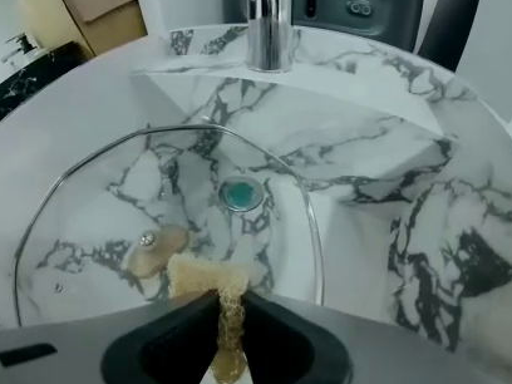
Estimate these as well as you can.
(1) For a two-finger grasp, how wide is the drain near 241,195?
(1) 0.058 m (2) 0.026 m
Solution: 1
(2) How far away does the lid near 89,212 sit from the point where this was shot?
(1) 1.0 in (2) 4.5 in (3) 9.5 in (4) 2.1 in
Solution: 3
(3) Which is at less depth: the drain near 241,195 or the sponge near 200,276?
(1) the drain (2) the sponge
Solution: 2
